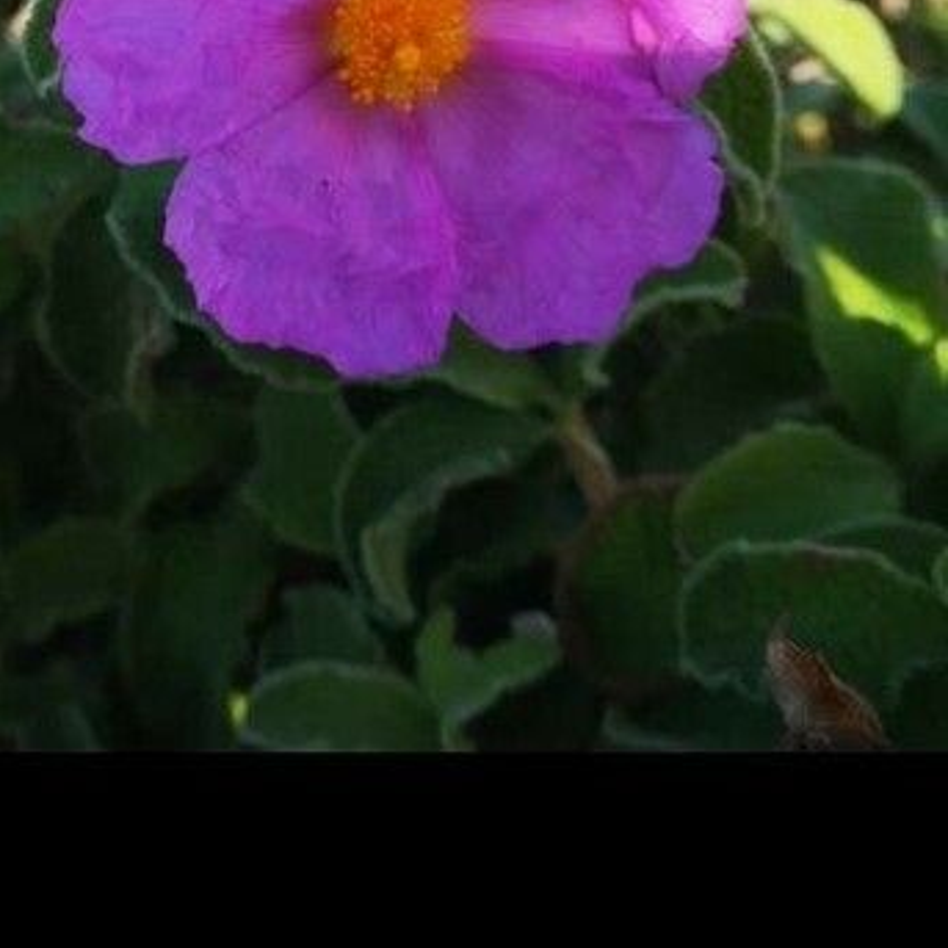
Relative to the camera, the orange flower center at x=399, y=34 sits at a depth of 276mm.
